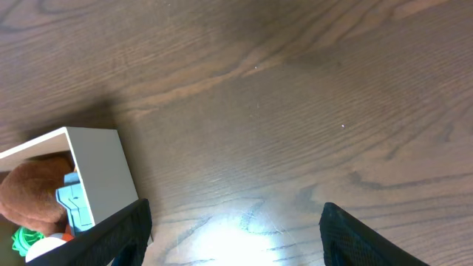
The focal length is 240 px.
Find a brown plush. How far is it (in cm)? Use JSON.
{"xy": [30, 207], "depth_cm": 30.6}
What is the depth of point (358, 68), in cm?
33.5
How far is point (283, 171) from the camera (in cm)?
34.3
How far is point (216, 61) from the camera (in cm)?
36.5
